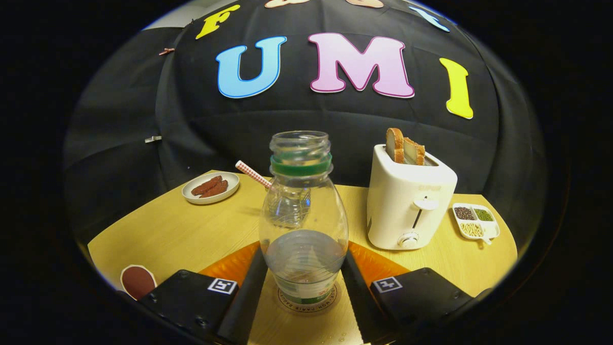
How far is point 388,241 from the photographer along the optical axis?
228 mm

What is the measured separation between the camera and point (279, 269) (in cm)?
9.5

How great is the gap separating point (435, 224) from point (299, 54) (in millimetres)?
660

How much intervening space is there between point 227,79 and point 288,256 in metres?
0.74

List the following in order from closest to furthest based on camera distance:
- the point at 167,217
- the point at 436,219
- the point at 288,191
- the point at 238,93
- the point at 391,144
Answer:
the point at 288,191
the point at 436,219
the point at 391,144
the point at 167,217
the point at 238,93

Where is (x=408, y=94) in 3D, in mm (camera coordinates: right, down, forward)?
(332, -295, 415)

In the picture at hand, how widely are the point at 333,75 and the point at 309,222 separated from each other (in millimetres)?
542

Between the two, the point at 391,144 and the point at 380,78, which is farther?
the point at 380,78

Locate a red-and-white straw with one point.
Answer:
(252, 174)

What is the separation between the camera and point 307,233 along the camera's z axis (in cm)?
8.9

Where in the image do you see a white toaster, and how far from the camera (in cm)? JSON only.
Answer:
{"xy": [407, 201], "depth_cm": 19.2}

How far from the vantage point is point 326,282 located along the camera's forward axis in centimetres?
10.0

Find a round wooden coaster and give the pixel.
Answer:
[331,302]

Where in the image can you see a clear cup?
[288,206]

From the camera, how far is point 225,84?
541 mm

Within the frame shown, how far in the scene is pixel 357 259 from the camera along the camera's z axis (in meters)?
0.10

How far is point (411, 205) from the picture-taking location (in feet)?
0.63

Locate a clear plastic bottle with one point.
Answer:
(303, 226)

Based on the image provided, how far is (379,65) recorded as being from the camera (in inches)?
15.83

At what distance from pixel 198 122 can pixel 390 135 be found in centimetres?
79.3

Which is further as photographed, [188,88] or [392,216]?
[188,88]

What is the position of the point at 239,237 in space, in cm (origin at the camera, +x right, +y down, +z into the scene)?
(-13.5, 14.9, 29.4)
